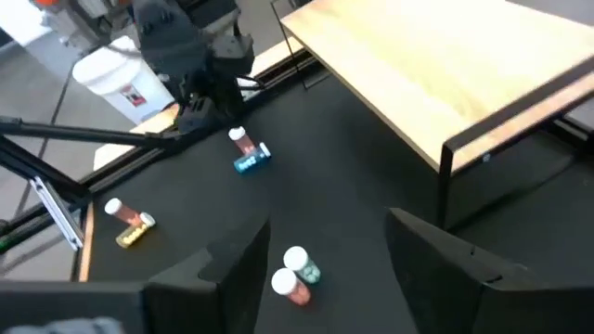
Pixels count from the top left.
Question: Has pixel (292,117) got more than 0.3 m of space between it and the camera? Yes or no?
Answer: yes

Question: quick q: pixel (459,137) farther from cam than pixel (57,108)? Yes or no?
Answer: no

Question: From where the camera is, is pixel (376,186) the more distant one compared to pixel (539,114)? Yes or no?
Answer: yes

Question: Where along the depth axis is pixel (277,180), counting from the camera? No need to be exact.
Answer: 0.49 m

